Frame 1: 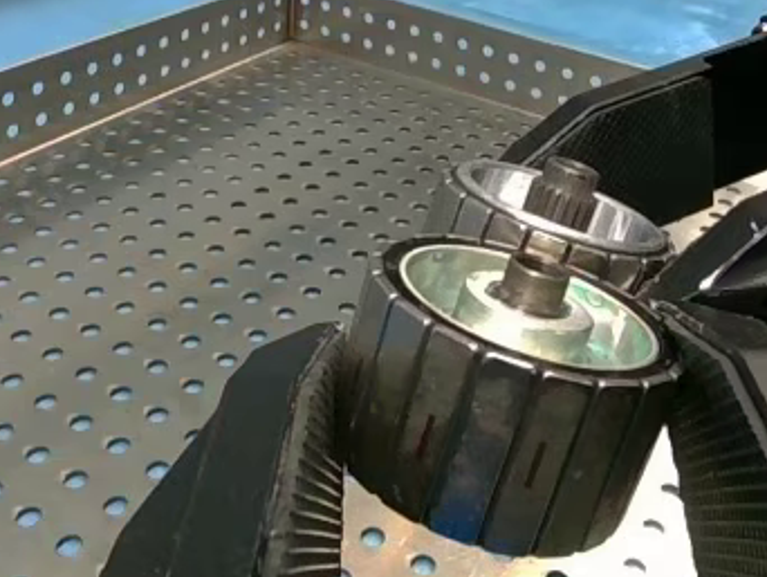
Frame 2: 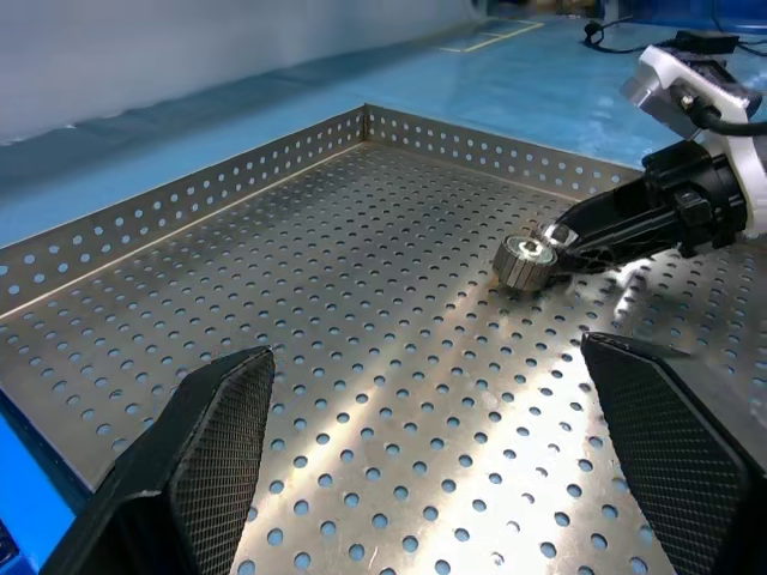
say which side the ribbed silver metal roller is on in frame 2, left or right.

right

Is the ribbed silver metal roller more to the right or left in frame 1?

right

